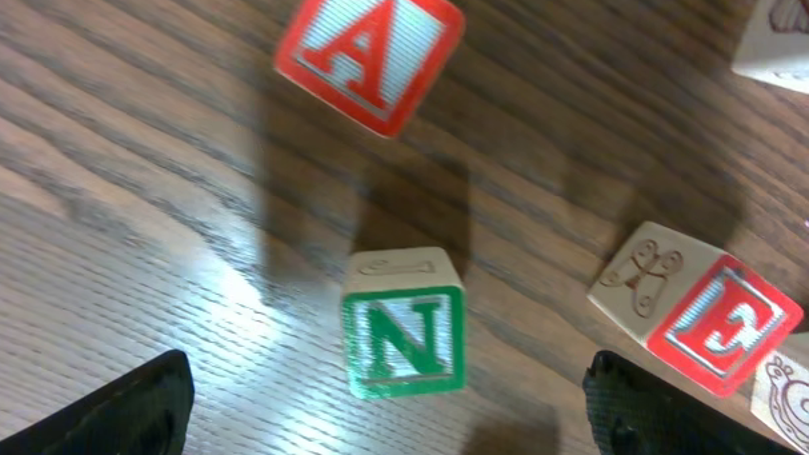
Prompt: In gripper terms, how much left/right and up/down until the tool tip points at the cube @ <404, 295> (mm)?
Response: 5 mm to the right, 12 mm up

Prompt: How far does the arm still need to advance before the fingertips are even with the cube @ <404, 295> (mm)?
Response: 13 mm

